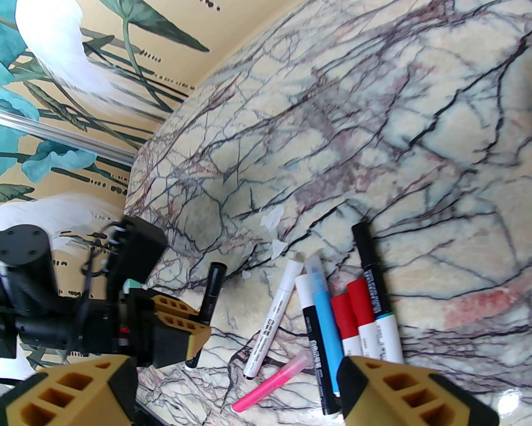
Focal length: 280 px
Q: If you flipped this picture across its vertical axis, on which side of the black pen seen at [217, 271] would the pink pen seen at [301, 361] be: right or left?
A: left
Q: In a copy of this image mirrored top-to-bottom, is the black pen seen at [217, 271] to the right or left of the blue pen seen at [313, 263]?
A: left
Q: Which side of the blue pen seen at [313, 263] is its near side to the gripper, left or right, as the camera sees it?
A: left
